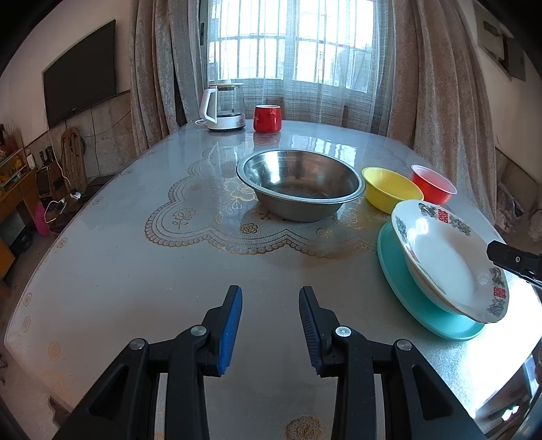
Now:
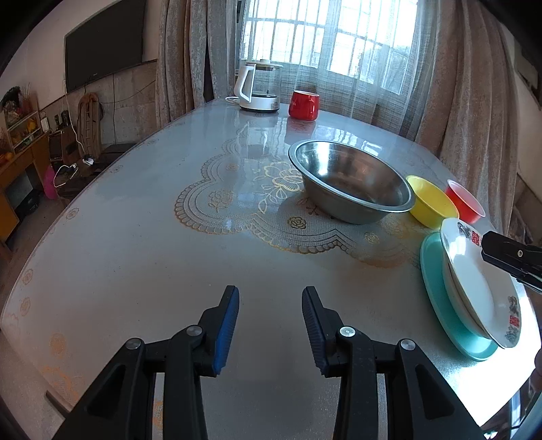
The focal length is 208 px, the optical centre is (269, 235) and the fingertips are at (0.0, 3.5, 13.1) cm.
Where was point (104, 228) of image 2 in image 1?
[89, 252]
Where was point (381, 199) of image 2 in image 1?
[334, 194]
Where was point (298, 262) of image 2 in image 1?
[247, 263]
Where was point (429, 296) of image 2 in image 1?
[388, 281]
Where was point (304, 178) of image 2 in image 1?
[253, 188]
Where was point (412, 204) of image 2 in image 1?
[360, 193]
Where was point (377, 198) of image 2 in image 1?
[330, 194]
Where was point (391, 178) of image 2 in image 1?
[342, 172]
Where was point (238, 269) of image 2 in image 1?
[196, 275]
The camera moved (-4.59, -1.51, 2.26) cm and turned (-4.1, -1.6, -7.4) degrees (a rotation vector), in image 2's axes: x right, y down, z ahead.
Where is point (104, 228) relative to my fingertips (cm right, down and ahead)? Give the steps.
Same point in image 1: (89, 252)
Lens distortion: significant, but it mostly cancels in the depth
Without the rotation = (89, 252) rotated by (4.1, 1.6, 7.4) degrees = (99, 214)
Parallax in y = 214 - 228 = -14 px
Pixels from centre = 214 - 235 = -21 px
Depth = (focal length * move down - pixels from centre * move ahead) / parallax = (208 * (-1.51) - (-21) * 2.26) / (-14) = (-314.08 - (-47.46)) / (-14) = -266.62 / (-14) = 19.0 cm
Right of the camera ≈ -19.7 cm
Down from the camera ≈ -0.9 cm
Offset = (right, down, depth) - fingertips = (-19.7, -0.9, 19.0) - (0.0, 3.5, 13.1) = (-19.7, -4.4, 5.9) cm
Would closing now pinch that exact spot? no
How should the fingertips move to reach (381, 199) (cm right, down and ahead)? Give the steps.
Same point in image 1: (334, 194)
Lens distortion: too large to triangulate
Estimated depth ≈ 26.7 cm
Right of the camera ≈ 16.3 cm
Down from the camera ≈ -5.2 cm
Offset = (right, down, depth) - fingertips = (16.3, -5.2, 26.7) - (0.0, 3.5, 13.1) = (16.3, -8.7, 13.6) cm
Would closing now pinch that exact spot? no
